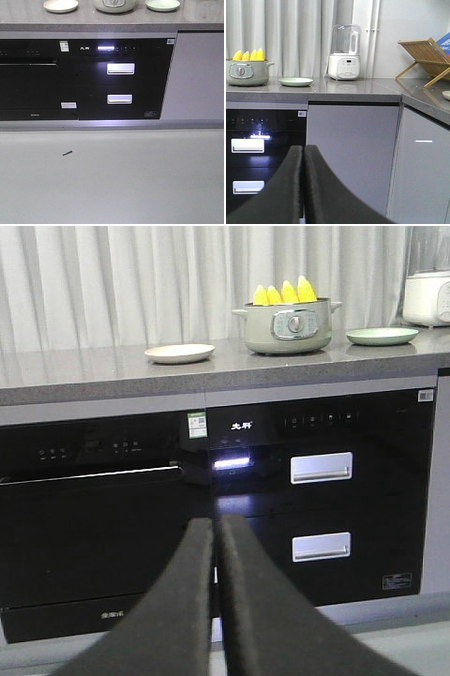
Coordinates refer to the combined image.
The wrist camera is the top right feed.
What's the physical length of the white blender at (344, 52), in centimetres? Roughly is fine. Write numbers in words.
thirty-seven centimetres
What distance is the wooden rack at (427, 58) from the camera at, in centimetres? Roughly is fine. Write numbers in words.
one hundred forty-eight centimetres
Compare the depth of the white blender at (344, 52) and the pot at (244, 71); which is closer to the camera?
the pot
